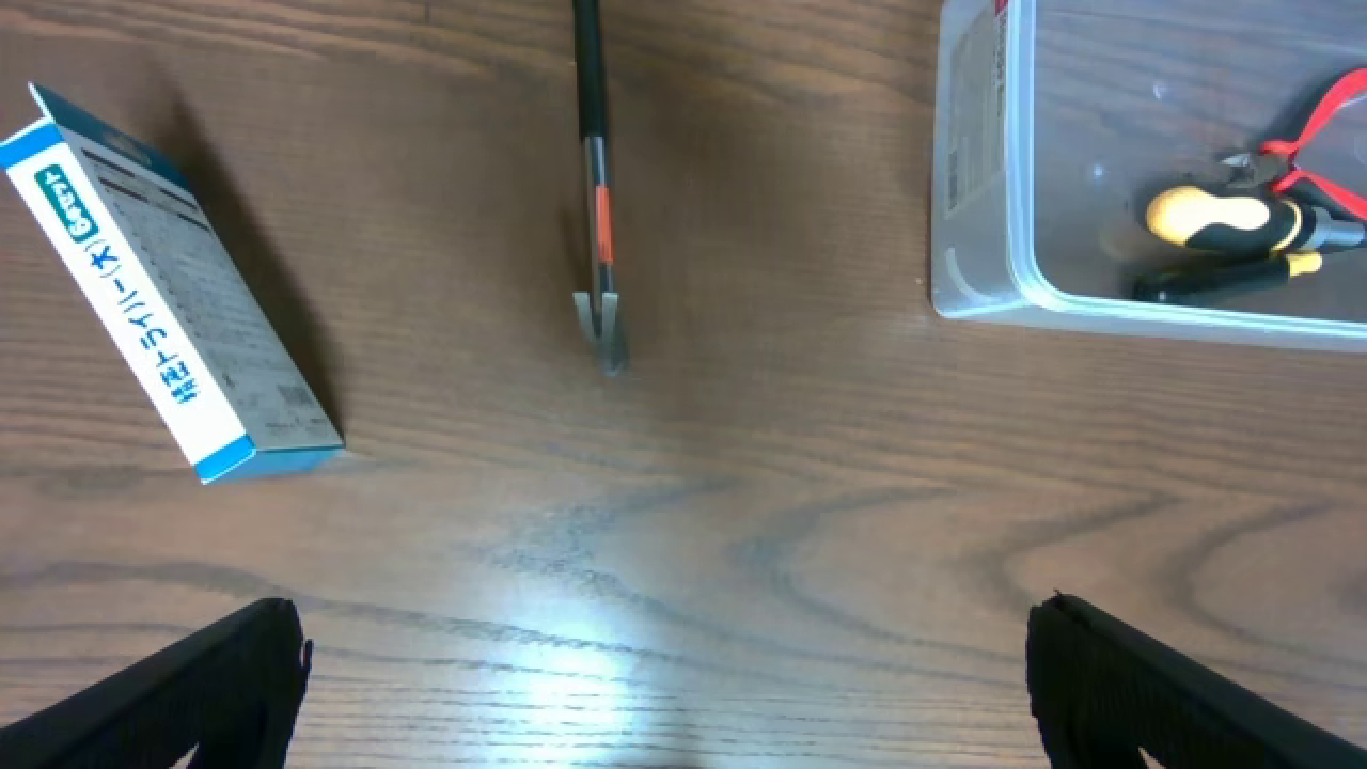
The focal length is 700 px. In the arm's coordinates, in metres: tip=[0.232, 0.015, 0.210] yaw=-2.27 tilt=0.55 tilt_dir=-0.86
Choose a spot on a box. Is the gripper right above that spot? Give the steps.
Box: at (112, 201)
Going straight down, the gripper lands at: (637, 503)
Offset right in the picture ~ -0.184 m
Offset up in the picture ~ 0.107 m
Picture right, in the arm's axes = (cos(yaw), sin(yaw)) = (cos(-2.27), sin(-2.27)) = (-0.644, -0.765)
Picture up, in the arm's axes = (-sin(yaw), cos(yaw)) = (0.765, -0.644)
Move = offset right * picture right + offset up * picture up = -0.184 * (-0.644, -0.765) + 0.107 * (0.765, -0.644) = (0.200, 0.072) m
New position = tip + move = (0.232, 0.015) + (0.200, 0.072) = (0.432, 0.087) m
Length of the move = sqrt(0.200**2 + 0.072**2) = 0.213 m
Lined up (within 0.02 m)? 0.213 >= 0.02, so no
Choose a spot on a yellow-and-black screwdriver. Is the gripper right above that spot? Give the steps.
Yellow-and-black screwdriver: at (1278, 236)
Going straight down, the gripper lands at: (637, 503)
Offset right in the picture ~ 0.299 m
Offset up in the picture ~ 0.128 m
Picture right, in the arm's axes = (cos(yaw), sin(yaw)) = (cos(-2.27), sin(-2.27)) = (-0.644, -0.765)
Picture up, in the arm's axes = (-sin(yaw), cos(yaw)) = (0.765, -0.644)
Move = offset right * picture right + offset up * picture up = 0.299 * (-0.644, -0.765) + 0.128 * (0.765, -0.644) = (-0.095, -0.311) m
New position = tip + move = (0.232, 0.015) + (-0.095, -0.311) = (0.137, -0.296) m
Length of the move = sqrt((-0.095)**2 + (-0.311)**2) = 0.325 m
Lined up (within 0.02 m)? 0.325 >= 0.02, so no
